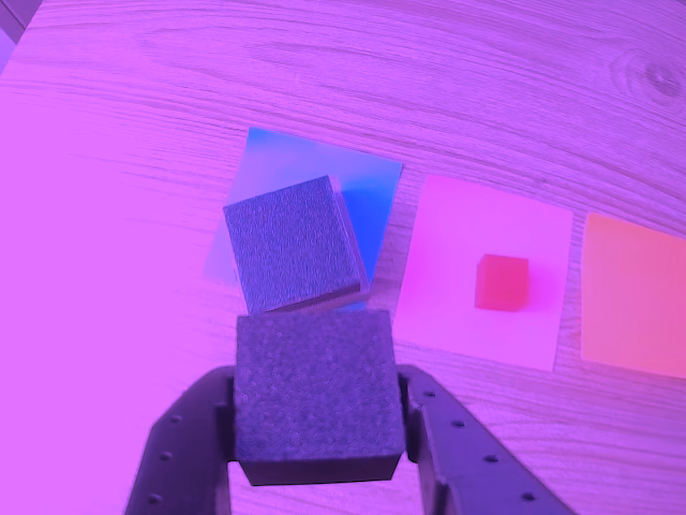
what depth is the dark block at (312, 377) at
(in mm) 110 millimetres
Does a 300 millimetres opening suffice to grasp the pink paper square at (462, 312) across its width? yes
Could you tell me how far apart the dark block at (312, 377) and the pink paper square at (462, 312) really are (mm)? 219 millimetres
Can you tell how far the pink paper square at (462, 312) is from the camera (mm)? 301 millimetres
